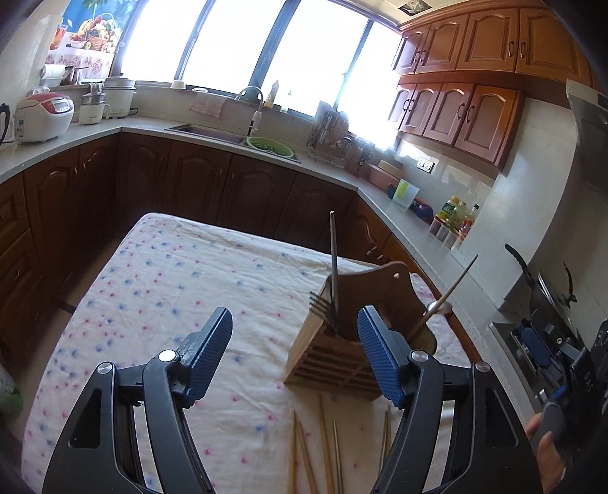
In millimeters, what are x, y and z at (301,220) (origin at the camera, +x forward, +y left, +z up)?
(1362, -50, 171)

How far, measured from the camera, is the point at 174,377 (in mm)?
67

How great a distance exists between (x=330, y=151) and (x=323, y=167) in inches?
8.76

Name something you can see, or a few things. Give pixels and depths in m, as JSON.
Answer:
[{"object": "wooden utensil holder", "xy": [334, 360], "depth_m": 0.232}, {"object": "table", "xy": [160, 289], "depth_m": 0.317}]

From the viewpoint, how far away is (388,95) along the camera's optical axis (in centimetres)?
155.9

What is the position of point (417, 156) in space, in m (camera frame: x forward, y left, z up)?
(1.570, -0.991, 0.740)

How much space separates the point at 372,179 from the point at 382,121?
0.549 meters

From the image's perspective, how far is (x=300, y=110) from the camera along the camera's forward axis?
5.344ft

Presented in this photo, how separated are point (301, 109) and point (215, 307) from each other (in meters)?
1.771

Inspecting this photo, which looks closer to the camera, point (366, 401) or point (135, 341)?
point (135, 341)

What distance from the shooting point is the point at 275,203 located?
129.4cm

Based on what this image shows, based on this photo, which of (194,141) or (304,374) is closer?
(304,374)

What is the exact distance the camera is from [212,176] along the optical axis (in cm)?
116.9

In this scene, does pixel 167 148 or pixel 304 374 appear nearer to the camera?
pixel 304 374

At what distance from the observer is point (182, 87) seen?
1.325 metres

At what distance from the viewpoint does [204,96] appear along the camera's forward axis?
1339 mm

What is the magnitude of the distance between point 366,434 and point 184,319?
0.976 ft

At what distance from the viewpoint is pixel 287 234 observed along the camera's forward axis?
1.405m
